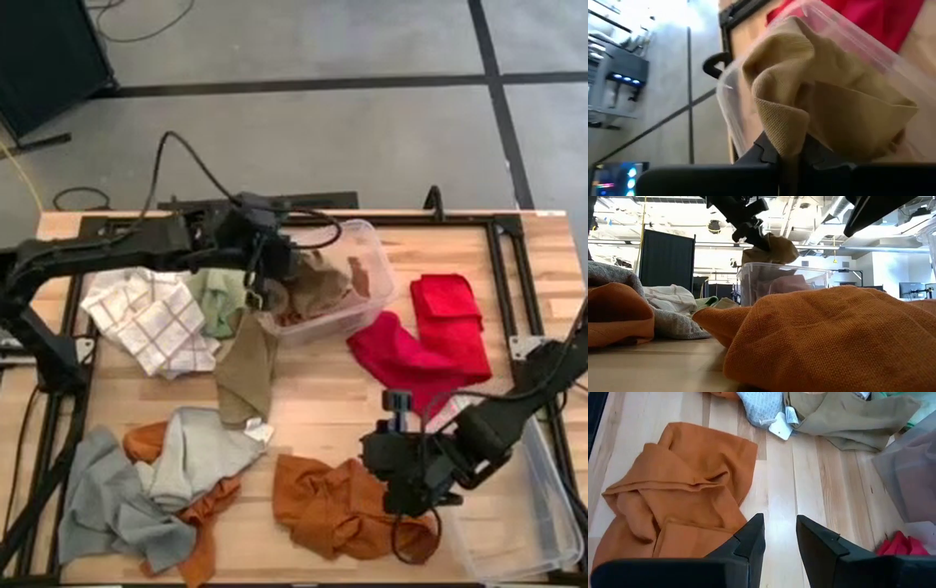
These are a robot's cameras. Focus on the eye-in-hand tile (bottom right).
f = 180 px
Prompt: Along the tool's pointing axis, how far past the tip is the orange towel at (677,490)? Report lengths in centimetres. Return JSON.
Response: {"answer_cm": 8.6}

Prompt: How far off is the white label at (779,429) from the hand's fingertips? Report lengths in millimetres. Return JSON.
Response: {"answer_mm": 217}

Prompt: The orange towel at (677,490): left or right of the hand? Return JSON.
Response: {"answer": "left"}

